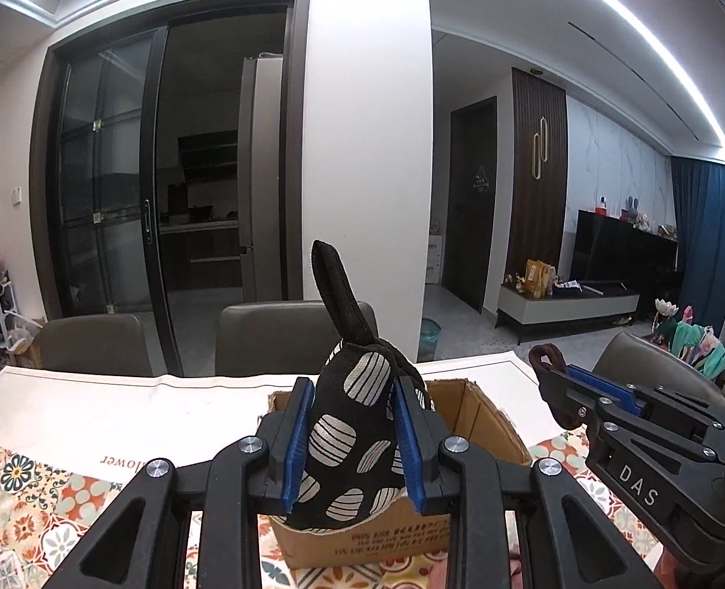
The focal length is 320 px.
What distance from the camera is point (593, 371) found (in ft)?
1.922

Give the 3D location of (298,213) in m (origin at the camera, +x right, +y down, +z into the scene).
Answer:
(-0.277, -0.354, 1.327)

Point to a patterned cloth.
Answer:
(49,496)

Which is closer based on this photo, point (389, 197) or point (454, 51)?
point (389, 197)

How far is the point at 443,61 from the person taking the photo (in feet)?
7.802

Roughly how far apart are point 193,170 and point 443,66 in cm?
290.7

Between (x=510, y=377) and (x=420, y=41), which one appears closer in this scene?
(x=510, y=377)

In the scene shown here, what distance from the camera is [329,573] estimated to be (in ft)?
0.783

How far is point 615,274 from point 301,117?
11.353 feet

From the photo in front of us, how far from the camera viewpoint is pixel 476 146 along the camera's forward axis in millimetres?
2837

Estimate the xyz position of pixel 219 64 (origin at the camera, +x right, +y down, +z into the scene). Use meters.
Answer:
(-1.317, -2.191, 2.171)

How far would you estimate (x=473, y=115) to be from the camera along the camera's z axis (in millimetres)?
2748

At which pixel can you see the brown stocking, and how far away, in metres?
(544, 360), 0.165 metres

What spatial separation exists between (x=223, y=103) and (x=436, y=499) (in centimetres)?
376.3

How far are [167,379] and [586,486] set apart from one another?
79.7 centimetres

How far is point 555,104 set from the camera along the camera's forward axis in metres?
2.117

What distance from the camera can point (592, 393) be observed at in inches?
4.76

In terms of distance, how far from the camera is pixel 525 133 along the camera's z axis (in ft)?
7.075

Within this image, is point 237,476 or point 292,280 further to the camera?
point 292,280

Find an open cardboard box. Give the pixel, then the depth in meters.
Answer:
(479, 419), 0.328 meters
